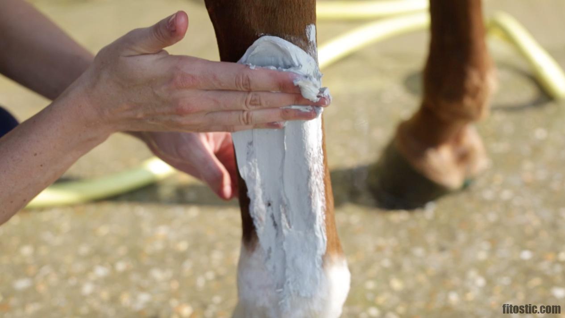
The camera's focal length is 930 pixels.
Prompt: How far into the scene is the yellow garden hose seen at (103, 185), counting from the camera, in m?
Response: 0.997

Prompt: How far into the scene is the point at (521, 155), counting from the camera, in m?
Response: 1.040

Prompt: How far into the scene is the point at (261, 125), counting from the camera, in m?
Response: 0.542

